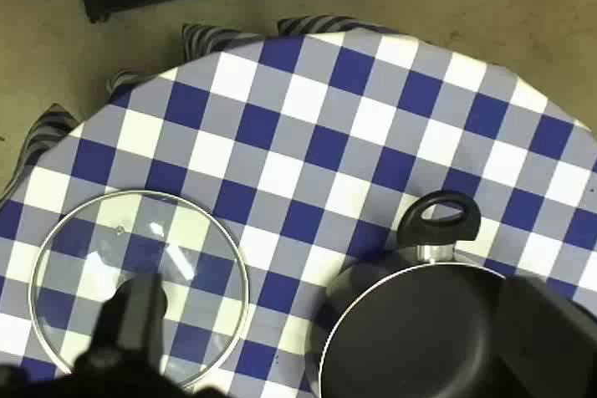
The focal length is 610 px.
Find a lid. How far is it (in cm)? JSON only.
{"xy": [131, 233], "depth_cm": 68.3}
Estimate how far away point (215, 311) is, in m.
0.71
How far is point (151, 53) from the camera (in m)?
1.35
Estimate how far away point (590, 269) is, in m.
0.73
